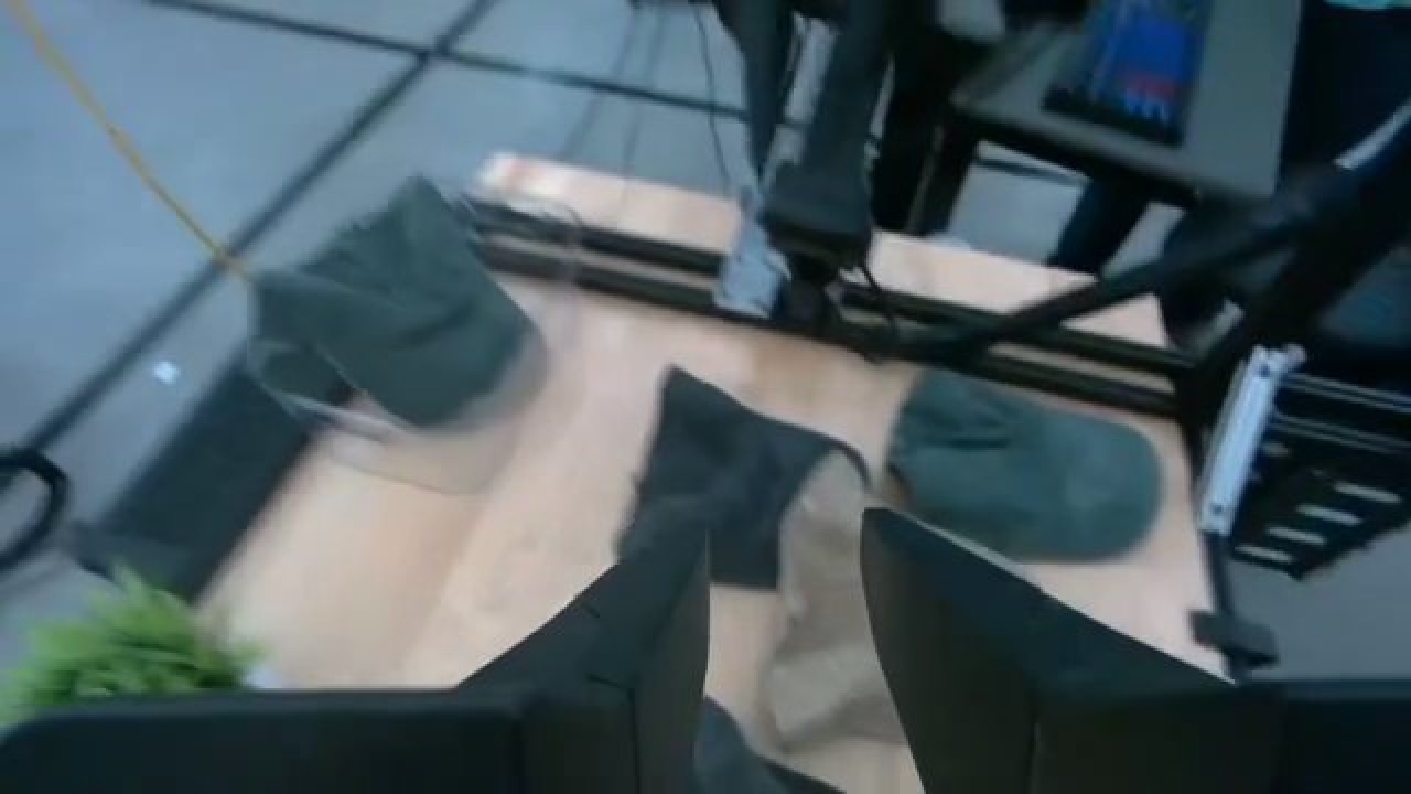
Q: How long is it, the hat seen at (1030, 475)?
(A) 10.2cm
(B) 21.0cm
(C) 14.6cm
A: B
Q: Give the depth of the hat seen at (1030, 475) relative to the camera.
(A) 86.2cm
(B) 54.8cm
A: B
